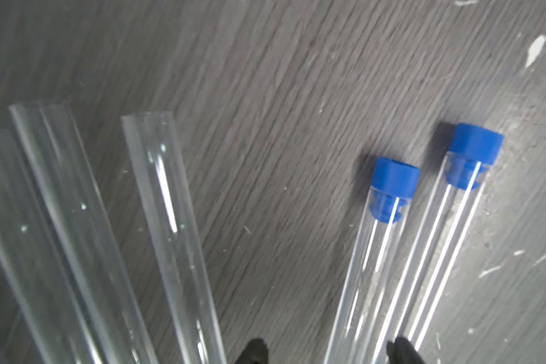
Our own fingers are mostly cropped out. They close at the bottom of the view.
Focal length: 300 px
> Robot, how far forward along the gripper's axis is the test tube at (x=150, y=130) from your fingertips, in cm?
Roughly 4.5cm.
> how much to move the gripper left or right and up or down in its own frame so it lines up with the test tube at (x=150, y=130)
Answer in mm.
The gripper should go 61mm left and 56mm up.
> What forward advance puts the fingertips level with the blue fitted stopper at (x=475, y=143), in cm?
3.4cm in the pointing direction.
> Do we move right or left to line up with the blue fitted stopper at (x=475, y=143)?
Right, I think.
